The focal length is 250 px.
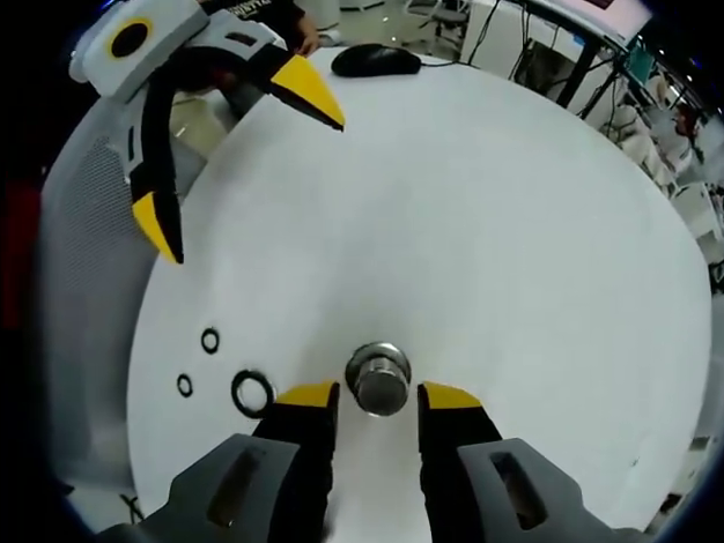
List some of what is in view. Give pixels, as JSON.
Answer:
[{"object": "large bolt", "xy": [379, 380]}]

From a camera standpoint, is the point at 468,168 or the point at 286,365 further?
the point at 468,168

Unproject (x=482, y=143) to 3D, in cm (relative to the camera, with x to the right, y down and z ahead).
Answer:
(11.3, -12.2, 19.0)

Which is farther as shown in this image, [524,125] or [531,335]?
[524,125]

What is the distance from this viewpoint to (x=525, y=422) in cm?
12.1

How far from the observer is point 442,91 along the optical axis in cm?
21.7

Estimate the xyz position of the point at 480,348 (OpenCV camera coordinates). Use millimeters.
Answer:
(77, 50, 141)

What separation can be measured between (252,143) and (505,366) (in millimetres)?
291

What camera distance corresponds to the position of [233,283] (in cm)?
16.4

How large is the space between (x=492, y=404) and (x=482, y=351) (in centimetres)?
3.9

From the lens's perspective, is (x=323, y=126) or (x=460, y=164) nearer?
(x=460, y=164)

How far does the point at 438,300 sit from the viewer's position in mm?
152

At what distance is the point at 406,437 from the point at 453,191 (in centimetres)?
17.9

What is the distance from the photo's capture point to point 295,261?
0.165 meters

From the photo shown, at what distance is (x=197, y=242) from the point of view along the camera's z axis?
0.582 feet

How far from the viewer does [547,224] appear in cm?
16.3

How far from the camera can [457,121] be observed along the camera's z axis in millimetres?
200

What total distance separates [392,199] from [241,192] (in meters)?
0.129
